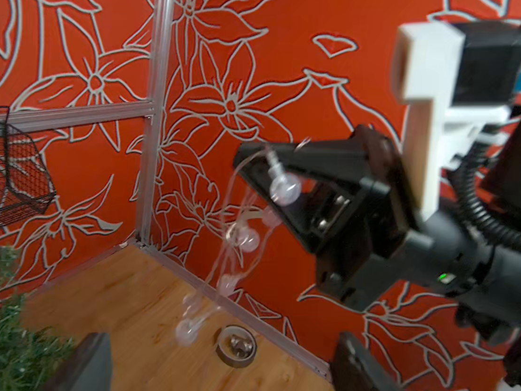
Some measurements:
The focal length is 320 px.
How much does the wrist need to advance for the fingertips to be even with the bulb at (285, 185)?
111 mm

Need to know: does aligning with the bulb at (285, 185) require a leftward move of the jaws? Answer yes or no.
no

